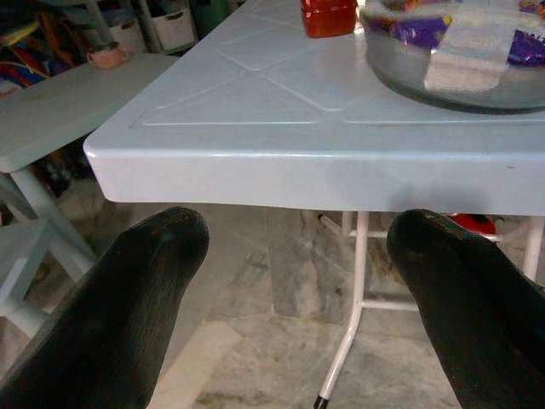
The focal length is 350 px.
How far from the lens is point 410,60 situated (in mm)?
221

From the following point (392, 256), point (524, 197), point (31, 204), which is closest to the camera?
point (392, 256)

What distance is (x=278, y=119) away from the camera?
0.769ft

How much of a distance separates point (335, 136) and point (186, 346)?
858 mm

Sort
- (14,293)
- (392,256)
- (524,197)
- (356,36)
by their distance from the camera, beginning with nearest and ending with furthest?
(392,256) < (524,197) < (356,36) < (14,293)

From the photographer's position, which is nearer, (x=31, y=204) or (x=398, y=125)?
(x=398, y=125)

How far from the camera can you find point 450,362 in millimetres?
75

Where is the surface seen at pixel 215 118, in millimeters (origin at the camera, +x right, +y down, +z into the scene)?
(-44, -61, 248)

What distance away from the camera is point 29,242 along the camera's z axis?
849 mm

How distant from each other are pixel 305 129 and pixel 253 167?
0.140ft

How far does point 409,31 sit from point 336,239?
910mm

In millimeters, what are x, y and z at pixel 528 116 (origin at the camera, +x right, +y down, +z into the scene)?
(145, -50, 199)

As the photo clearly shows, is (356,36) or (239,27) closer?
(356,36)

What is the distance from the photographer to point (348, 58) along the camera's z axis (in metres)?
0.311

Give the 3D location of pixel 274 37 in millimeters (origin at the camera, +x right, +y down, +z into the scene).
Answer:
(-2, -187, 390)

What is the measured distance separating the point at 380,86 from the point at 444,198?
0.350 ft

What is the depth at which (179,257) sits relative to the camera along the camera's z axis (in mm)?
84

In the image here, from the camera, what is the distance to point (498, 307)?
61mm

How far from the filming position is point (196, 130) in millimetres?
236

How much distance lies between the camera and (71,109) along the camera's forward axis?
98.8 centimetres

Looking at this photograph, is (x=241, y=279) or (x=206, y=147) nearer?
(x=206, y=147)

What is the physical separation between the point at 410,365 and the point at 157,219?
0.894 meters

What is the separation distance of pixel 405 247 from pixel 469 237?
0.017 m
